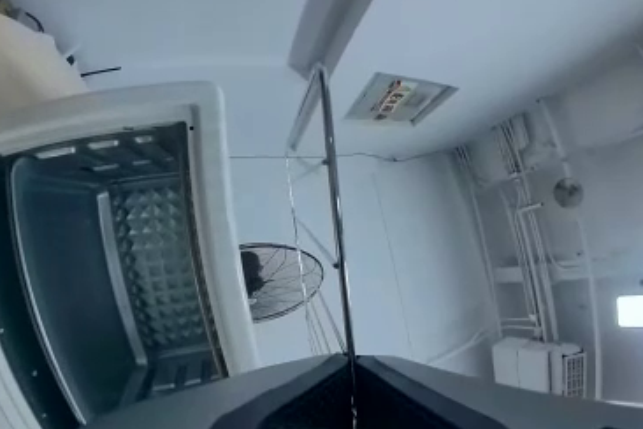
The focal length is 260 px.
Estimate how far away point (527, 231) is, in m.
1.973
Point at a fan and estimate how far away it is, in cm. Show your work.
Position in the image: (276, 278)
Edges: (277, 245), (291, 312)
Size in pixels = sqrt((291 - 277)^2 + (312 - 245)^2) = 68 px
True size ≈ 35.6 cm
Depth = focal length * true size / size in pixels = 260 * 35.6 / 68 = 136.1 cm
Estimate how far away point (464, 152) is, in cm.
239.6
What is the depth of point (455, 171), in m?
2.489
